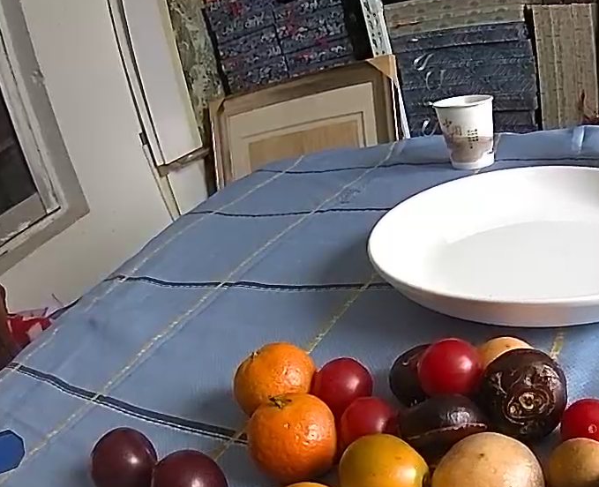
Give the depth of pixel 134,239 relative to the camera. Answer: ~163.5 centimetres.
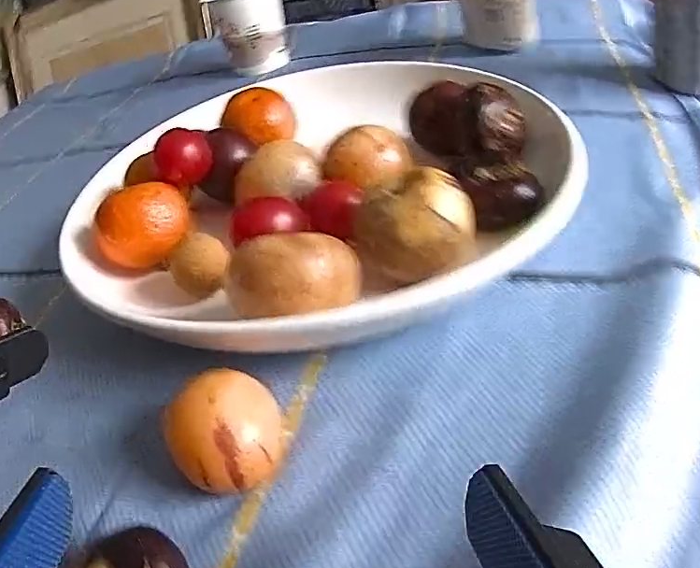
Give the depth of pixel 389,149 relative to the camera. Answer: ~25.9 centimetres.
